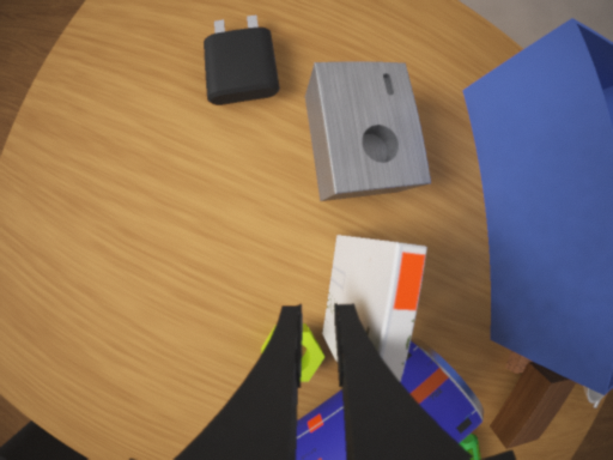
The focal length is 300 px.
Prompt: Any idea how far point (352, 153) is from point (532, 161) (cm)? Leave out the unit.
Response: 11.3

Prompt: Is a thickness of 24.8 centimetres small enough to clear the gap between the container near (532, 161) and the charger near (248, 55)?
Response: no

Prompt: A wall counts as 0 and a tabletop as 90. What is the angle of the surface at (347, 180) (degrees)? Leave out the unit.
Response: 90

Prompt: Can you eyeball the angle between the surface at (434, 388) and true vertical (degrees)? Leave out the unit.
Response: 47

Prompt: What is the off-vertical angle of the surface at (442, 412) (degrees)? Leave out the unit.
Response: 67

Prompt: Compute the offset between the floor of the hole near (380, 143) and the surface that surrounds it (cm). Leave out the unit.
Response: 1.6

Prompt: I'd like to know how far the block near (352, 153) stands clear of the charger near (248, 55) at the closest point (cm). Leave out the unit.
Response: 1.6

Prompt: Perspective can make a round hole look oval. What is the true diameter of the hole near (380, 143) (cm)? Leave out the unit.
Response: 1.9

